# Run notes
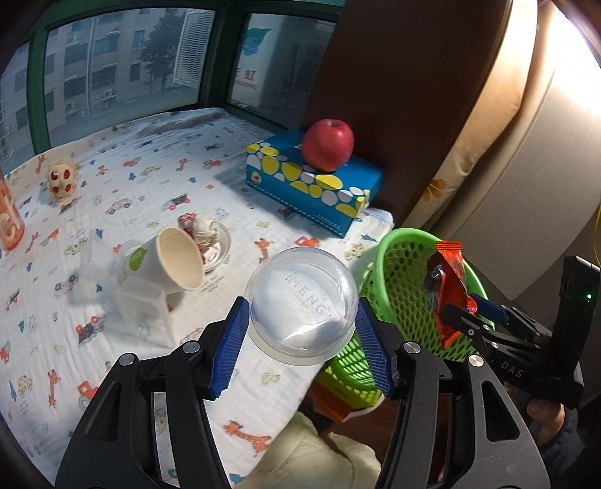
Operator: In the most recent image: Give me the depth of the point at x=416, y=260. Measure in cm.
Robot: 42 centimeters
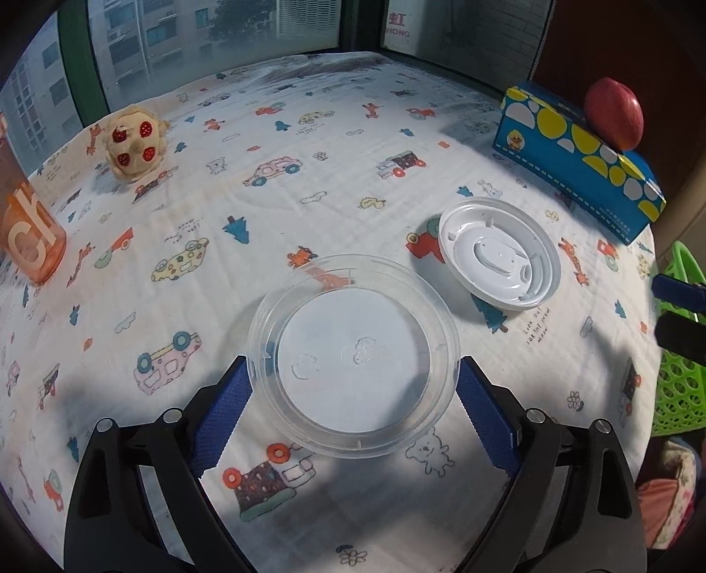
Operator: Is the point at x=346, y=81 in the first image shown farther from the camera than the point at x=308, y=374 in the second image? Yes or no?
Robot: Yes
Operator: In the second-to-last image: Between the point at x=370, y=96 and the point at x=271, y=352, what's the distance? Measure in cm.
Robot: 45 centimeters
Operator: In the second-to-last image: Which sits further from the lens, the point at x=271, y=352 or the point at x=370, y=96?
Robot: The point at x=370, y=96
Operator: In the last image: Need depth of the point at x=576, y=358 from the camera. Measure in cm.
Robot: 14 centimeters
